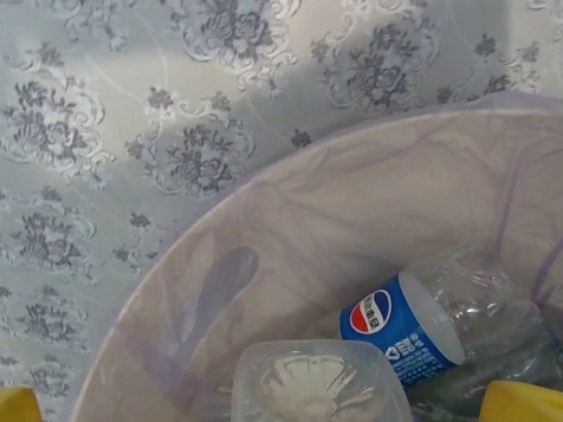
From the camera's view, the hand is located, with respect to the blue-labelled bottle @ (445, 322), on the left.
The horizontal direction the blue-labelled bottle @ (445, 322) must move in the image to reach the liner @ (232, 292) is left.
